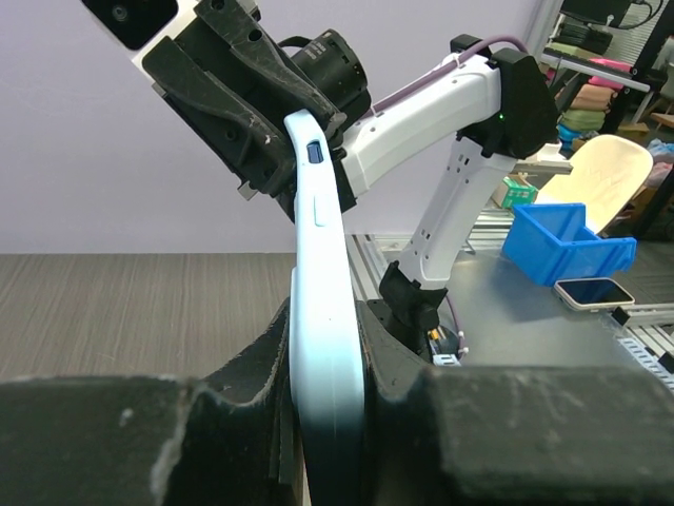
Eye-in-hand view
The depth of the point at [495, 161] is 0.450 meters.
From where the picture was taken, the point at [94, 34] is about 0.571 meters away.
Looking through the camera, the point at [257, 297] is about 0.703 meters away.
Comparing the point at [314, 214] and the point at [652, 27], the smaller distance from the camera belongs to the point at [314, 214].
